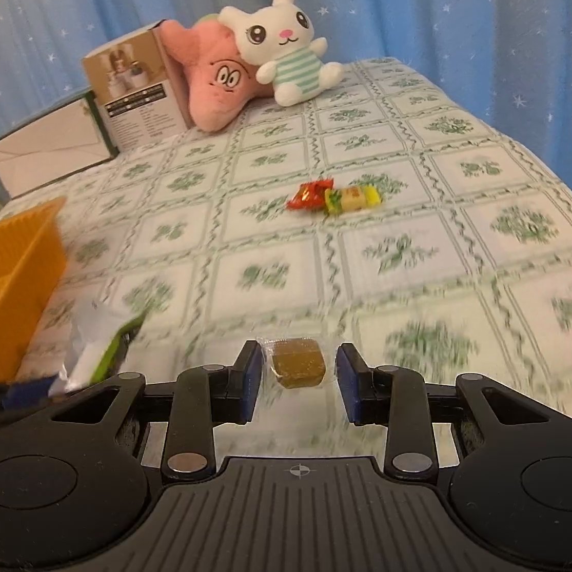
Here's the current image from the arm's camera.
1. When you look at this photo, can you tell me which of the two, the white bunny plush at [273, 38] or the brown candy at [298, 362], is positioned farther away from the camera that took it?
the white bunny plush
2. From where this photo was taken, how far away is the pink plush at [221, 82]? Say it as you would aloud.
fifty-three centimetres
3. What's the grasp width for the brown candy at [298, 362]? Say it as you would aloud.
two centimetres
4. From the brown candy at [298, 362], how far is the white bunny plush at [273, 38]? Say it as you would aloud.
forty-eight centimetres
